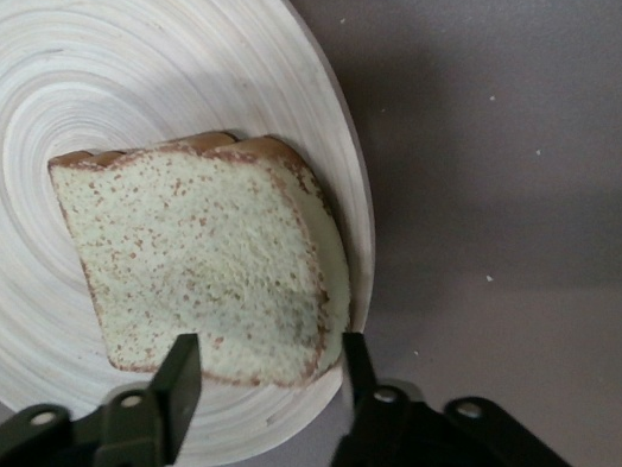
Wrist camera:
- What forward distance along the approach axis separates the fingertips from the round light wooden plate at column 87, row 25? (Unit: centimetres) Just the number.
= 5.0
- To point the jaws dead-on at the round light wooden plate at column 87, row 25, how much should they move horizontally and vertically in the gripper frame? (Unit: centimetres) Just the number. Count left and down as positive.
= (8.1, -12.6)
